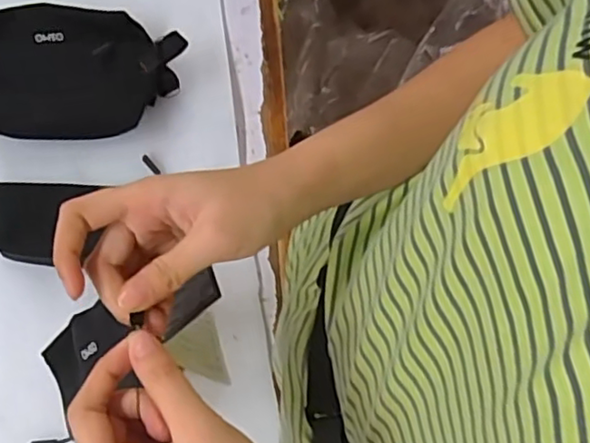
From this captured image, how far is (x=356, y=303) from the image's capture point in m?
0.359

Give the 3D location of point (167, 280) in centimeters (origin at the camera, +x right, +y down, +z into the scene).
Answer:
(-6.5, 2.9, 30.1)

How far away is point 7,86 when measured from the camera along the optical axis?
1.768 feet

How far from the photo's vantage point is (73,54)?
55.9 cm

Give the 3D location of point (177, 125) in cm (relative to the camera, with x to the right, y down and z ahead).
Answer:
(-11.7, -9.3, 58.8)

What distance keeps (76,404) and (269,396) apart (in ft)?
0.973

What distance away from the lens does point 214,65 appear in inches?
23.89

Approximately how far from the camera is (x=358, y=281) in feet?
1.201

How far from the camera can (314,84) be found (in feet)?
3.878

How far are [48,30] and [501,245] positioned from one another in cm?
47.5

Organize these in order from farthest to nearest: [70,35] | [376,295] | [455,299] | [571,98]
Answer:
[70,35] > [376,295] > [455,299] > [571,98]

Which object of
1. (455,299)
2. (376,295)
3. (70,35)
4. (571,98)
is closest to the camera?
(571,98)

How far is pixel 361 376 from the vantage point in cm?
34.2

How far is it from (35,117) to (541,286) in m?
0.468

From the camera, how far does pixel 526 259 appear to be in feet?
0.803

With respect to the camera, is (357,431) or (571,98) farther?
(357,431)

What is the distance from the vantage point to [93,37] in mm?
562

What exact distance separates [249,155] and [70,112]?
178 mm

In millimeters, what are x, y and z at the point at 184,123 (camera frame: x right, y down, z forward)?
(-110, -95, 589)

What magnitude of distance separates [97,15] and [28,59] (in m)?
0.078

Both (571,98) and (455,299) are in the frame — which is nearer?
(571,98)

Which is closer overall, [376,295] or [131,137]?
[376,295]

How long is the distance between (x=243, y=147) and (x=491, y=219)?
1.238ft
